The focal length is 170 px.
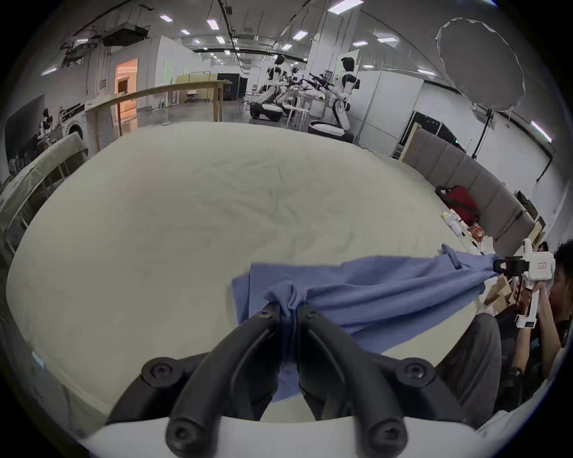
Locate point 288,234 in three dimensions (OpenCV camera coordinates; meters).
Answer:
(0.003, 0.008, 0.268)

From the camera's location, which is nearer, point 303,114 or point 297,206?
point 297,206

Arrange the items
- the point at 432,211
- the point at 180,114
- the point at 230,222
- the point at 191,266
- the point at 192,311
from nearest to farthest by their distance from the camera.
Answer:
the point at 192,311, the point at 191,266, the point at 230,222, the point at 432,211, the point at 180,114

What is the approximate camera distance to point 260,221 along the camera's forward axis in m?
0.276

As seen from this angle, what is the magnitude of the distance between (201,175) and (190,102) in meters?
7.455

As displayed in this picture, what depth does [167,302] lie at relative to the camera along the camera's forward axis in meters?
0.151

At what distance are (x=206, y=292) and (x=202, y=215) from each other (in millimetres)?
138

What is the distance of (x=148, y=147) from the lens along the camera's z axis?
1.446 feet

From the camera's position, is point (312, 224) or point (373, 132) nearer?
point (312, 224)

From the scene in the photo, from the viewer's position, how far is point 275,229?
26.9 centimetres

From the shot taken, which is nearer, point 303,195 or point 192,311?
point 192,311

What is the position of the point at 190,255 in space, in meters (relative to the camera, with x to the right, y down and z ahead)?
(-0.129, 0.035, 0.202)

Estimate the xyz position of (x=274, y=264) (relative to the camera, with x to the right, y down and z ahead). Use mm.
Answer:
(-16, 45, 216)

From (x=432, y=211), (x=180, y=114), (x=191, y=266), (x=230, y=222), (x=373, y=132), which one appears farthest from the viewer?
(x=180, y=114)

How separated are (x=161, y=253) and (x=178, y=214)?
82 millimetres

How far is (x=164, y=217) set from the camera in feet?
0.780

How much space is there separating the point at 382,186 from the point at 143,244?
673 millimetres

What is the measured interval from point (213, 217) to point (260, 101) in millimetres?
3722

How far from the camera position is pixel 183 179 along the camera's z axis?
326 millimetres

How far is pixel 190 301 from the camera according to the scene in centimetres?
16.1

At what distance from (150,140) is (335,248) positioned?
31.47 inches

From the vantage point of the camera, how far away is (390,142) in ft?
7.447

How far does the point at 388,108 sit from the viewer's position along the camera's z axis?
2.114 metres
